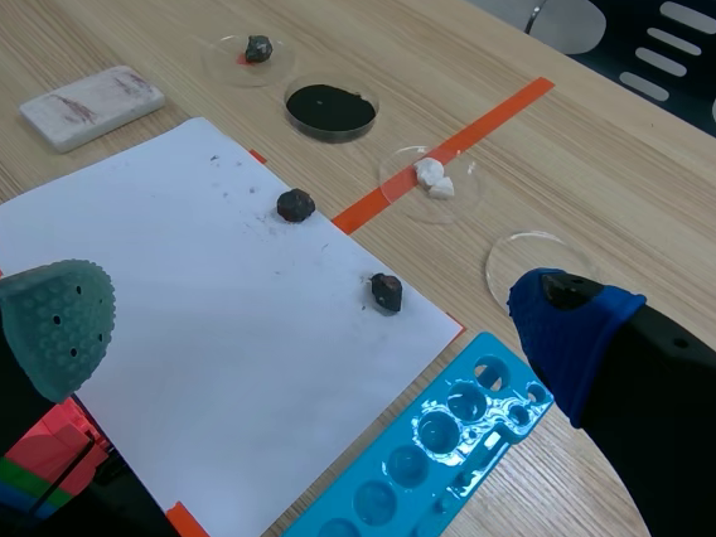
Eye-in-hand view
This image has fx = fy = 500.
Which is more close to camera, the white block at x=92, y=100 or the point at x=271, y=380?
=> The point at x=271, y=380.
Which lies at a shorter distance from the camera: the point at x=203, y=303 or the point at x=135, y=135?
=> The point at x=203, y=303.
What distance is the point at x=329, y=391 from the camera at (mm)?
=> 312 mm.
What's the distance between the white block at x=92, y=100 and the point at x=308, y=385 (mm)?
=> 314 mm.
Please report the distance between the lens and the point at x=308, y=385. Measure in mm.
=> 313 mm.
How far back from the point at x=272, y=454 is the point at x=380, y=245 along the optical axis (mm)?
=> 96 mm.
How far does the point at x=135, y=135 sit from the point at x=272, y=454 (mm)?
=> 298 mm.
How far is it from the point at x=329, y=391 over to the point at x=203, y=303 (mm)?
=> 106 mm.
